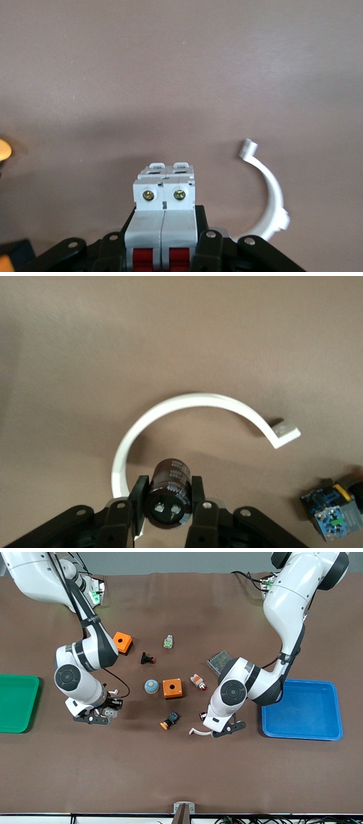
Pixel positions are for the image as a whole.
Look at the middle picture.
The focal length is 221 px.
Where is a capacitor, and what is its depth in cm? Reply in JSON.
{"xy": [169, 490], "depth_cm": 13.3}
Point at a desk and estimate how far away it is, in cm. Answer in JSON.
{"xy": [181, 333], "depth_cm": 19.1}
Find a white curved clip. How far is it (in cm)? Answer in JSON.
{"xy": [193, 400], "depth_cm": 18.4}
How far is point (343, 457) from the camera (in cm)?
21.9
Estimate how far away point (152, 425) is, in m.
0.208
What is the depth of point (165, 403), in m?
0.185
